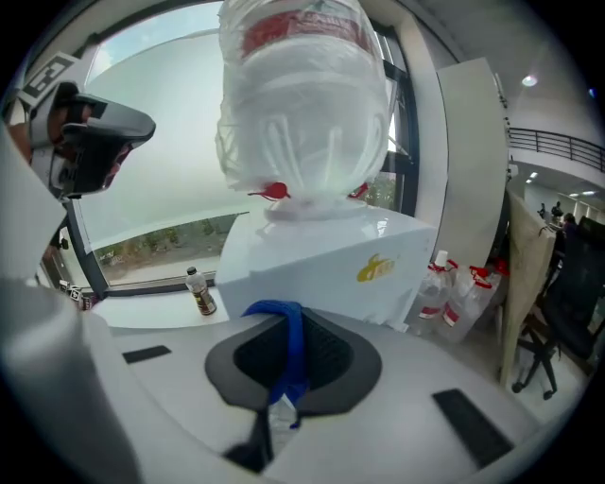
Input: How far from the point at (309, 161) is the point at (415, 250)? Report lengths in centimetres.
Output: 17.1 cm
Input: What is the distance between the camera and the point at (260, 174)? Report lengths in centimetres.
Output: 14.4 cm
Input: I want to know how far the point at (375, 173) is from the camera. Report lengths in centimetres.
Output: 18.5 cm
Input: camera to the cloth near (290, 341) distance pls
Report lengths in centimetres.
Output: 9.0 cm
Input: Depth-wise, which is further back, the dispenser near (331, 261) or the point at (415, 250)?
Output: the point at (415, 250)
